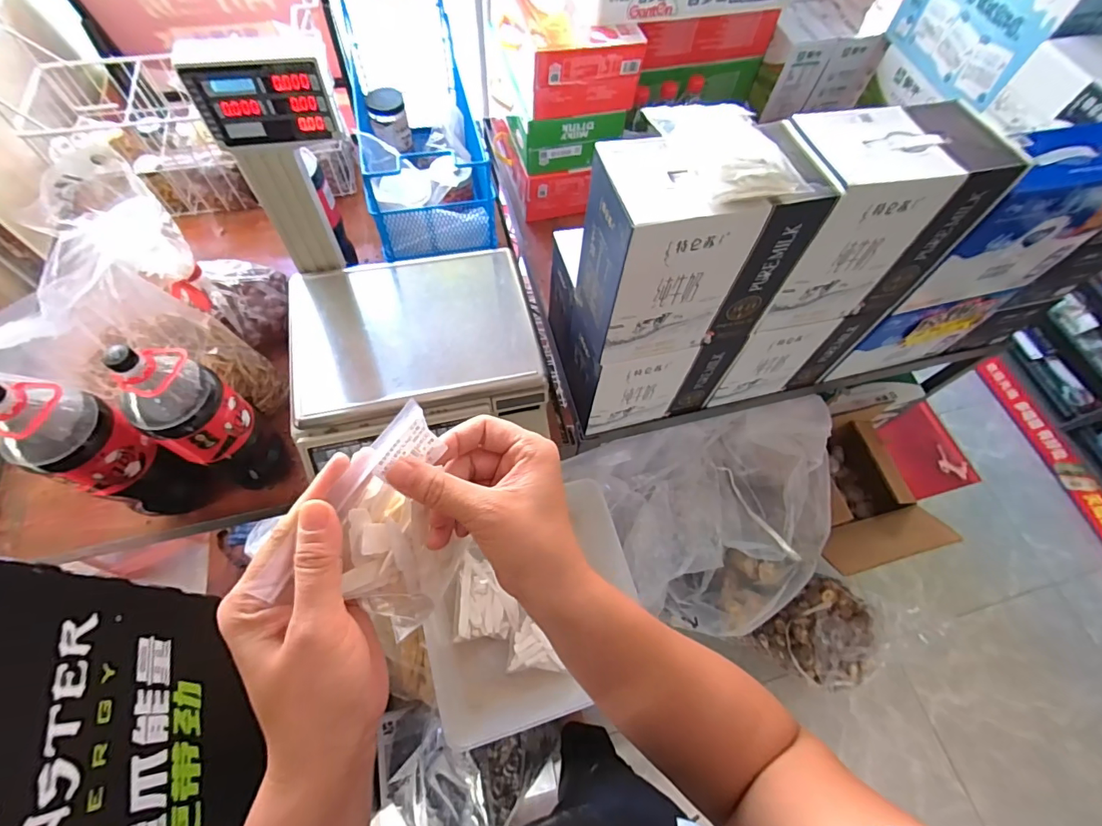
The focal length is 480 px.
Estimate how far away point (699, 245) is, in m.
0.512
